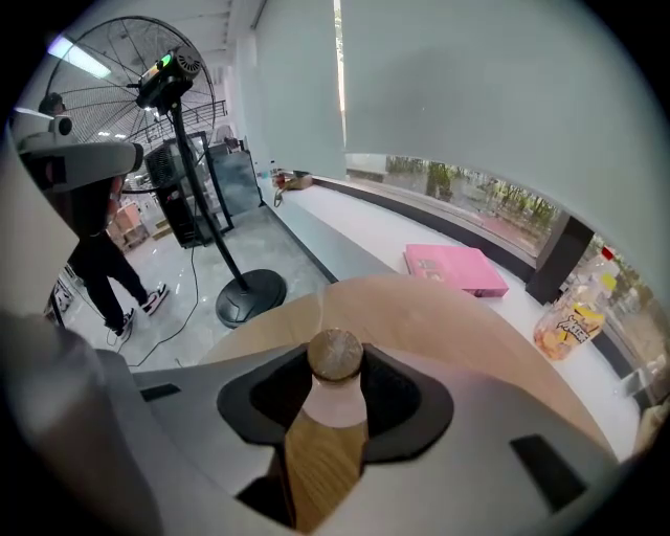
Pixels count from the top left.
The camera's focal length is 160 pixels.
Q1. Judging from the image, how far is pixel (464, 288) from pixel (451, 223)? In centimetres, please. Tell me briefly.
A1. Pixel (451, 223) lies at a distance from pixel (464, 288) of about 28.8 centimetres.

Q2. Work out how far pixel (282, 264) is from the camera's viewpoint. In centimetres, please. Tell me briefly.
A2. Looking through the camera, pixel (282, 264) is about 108.8 centimetres away.

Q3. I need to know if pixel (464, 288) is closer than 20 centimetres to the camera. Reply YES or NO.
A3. NO

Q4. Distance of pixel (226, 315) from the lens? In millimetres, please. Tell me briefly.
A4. From where the picture was taken, pixel (226, 315) is about 745 millimetres away.

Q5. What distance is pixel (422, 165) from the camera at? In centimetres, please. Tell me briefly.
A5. Pixel (422, 165) appears at a camera distance of 55.3 centimetres.

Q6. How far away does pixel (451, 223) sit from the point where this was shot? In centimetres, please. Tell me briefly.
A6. Pixel (451, 223) lies at roughly 47.0 centimetres from the camera.

